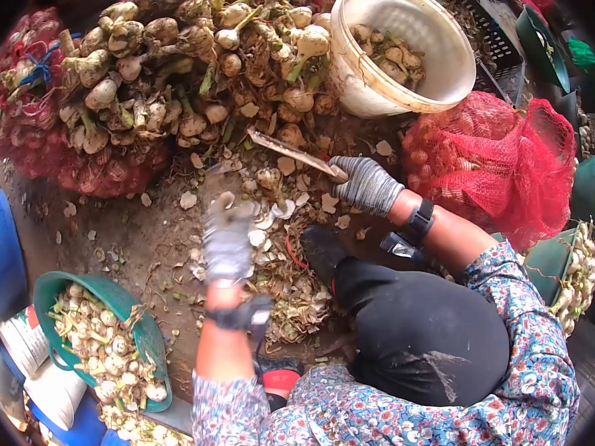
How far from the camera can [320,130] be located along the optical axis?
0.486 meters

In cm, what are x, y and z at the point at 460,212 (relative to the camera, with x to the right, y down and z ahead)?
(33.5, -2.3, 38.2)

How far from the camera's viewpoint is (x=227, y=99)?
39.5 centimetres

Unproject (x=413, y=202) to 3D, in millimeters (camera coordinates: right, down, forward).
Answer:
(166, -31, 299)

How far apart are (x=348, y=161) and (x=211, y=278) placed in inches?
10.28

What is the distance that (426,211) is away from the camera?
0.284 metres

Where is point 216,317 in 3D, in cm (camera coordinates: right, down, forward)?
(-11.1, 12.8, 27.8)

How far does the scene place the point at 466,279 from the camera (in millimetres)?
262

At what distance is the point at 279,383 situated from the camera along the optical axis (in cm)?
49.9

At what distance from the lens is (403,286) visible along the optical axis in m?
0.239

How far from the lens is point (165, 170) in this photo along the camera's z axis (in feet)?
1.489

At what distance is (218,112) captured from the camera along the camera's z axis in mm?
379

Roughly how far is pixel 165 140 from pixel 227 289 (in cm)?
33.2

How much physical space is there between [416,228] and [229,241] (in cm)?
26.3

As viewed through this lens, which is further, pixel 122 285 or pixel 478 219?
pixel 122 285

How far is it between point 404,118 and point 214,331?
60.4 centimetres

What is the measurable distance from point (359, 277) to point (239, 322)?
0.664ft

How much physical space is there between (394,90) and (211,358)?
17.76 inches

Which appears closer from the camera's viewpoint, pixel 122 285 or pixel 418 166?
pixel 418 166

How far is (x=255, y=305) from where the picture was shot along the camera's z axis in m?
0.310
